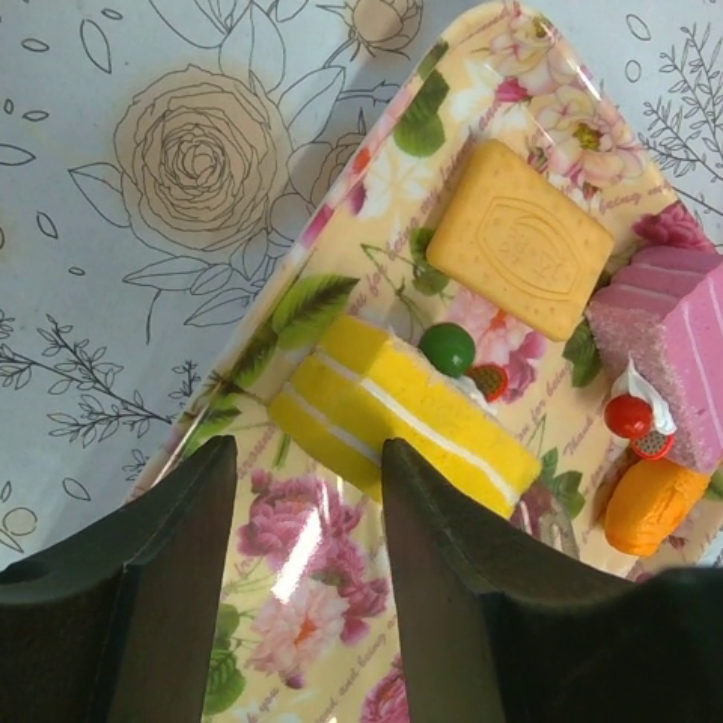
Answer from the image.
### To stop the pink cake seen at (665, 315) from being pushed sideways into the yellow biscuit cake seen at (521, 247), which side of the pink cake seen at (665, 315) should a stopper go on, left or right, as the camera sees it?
Left.

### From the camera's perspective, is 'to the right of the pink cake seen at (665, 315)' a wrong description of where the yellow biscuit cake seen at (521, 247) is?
Yes.

